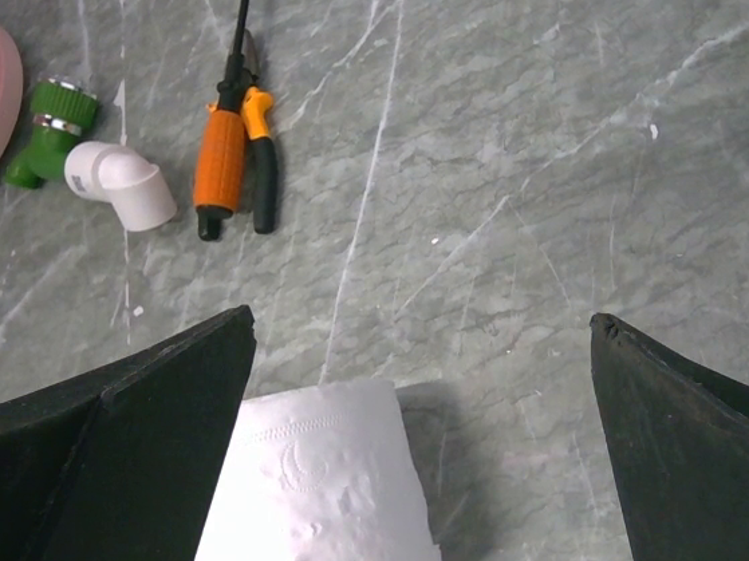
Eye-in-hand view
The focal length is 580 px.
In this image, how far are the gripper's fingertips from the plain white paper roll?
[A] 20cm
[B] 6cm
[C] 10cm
C
